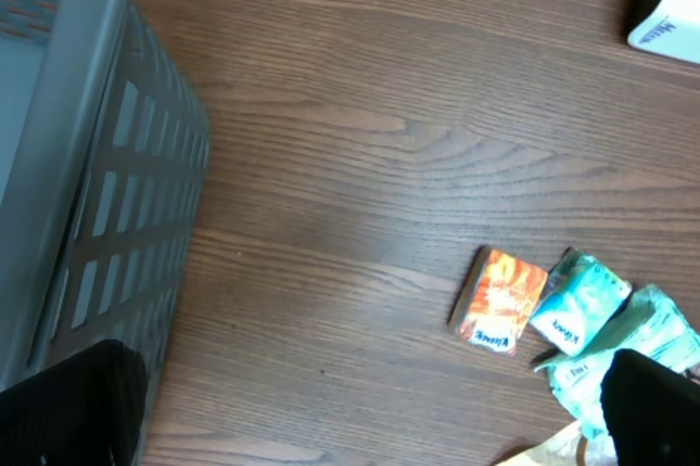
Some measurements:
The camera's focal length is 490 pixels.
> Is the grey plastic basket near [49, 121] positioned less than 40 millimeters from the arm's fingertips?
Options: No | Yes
No
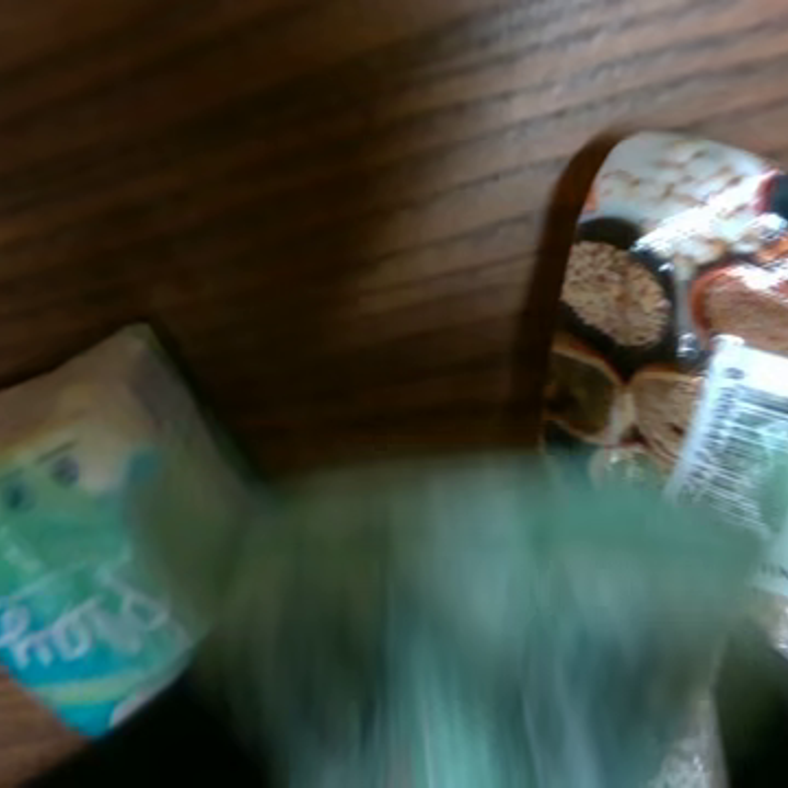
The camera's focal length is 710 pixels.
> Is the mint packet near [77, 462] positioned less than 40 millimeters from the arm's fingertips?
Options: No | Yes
No
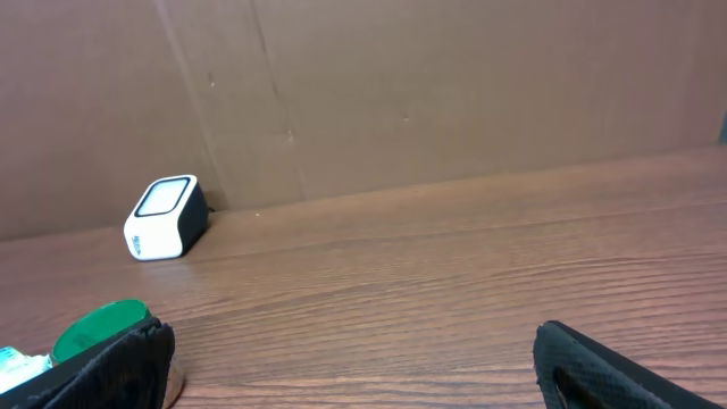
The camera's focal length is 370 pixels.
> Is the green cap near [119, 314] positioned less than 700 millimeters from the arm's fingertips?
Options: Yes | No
Yes
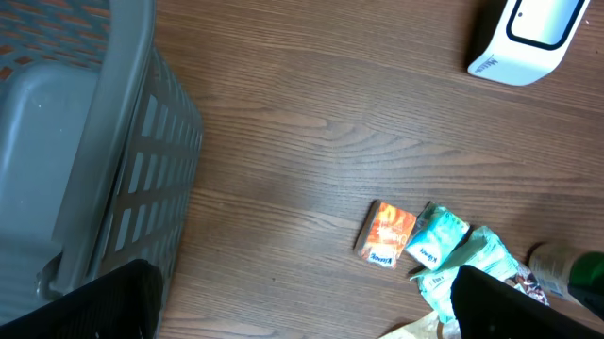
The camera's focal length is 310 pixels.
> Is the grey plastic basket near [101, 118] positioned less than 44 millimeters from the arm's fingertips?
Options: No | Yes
No
